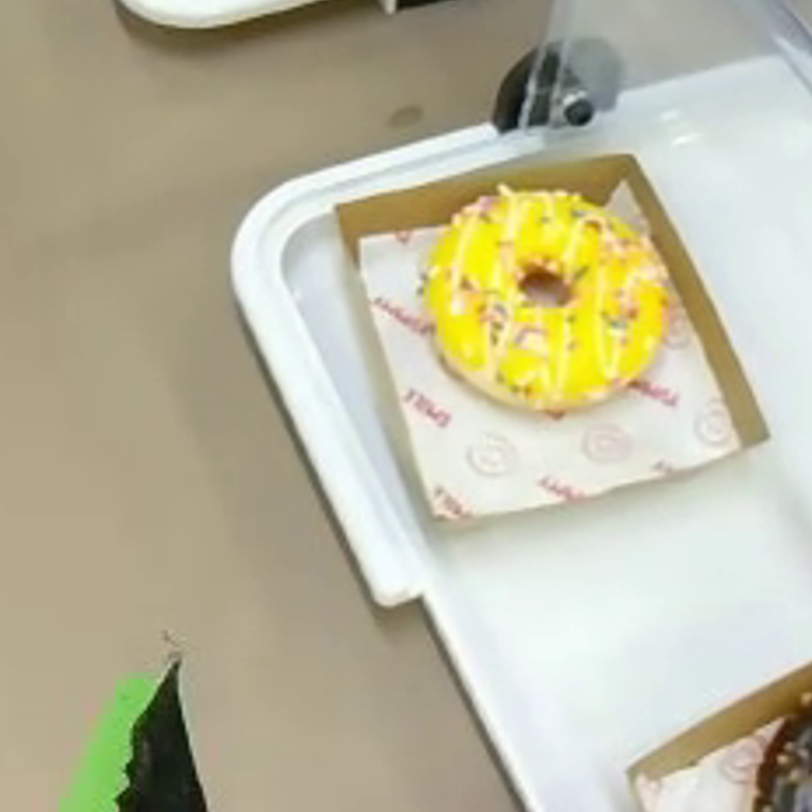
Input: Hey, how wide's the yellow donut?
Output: Roughly 9 cm.
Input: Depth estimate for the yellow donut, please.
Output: Roughly 46 cm.
